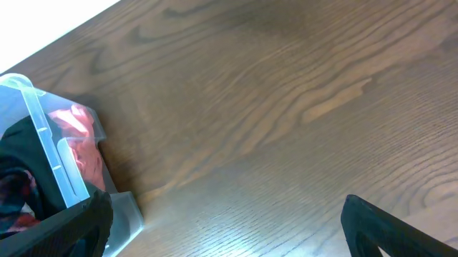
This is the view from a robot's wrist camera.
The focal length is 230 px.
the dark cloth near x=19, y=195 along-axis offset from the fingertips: 15.2 centimetres
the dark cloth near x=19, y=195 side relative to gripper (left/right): left
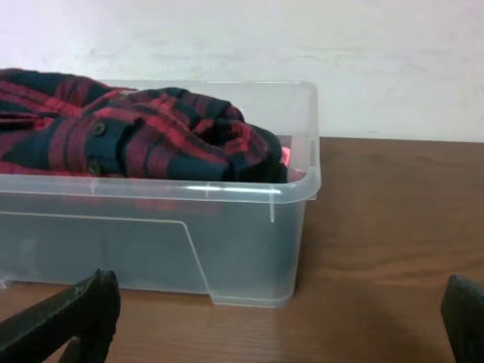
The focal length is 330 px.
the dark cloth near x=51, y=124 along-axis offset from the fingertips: 15.0 centimetres
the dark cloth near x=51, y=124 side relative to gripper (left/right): left
